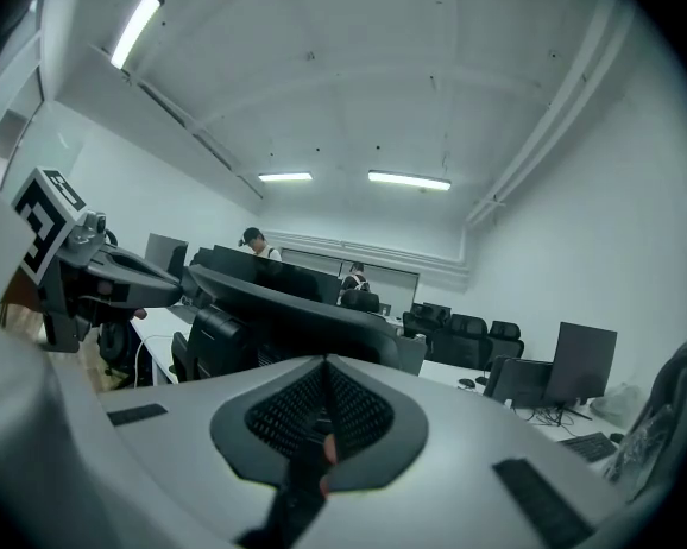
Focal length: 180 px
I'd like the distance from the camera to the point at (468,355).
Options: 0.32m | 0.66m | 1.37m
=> 1.37m
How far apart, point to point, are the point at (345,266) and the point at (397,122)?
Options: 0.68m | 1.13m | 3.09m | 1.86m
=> 3.09m
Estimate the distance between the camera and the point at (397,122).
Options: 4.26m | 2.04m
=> 2.04m
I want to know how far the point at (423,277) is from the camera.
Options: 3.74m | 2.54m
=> 3.74m
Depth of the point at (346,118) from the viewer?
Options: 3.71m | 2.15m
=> 2.15m
